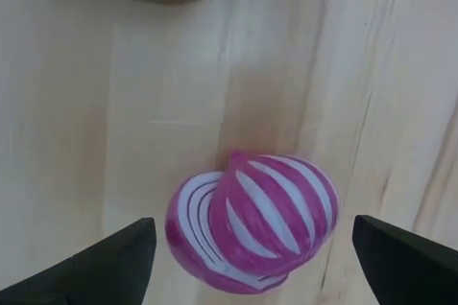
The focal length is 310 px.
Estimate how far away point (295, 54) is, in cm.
12.7
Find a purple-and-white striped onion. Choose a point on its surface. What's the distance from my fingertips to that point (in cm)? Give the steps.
Where the fingertips would meet: pixel (256, 228), depth: about 10.9 cm
Purple-and-white striped onion: pixel (253, 222), depth: about 10.1 cm
Forward = object depth - fingertip depth = 10.1 - 10.9 = -0.8 cm
Right of the fingertips: about -0.2 cm
Down from the fingertips: about -0.3 cm
Total distance = sqrt(forward^2 + right^2 + down^2) = sqrt((-0.8)^2 + (-0.2)^2 + (-0.3)^2) = 0.9 cm
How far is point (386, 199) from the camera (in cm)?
15.8
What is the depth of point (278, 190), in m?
0.104
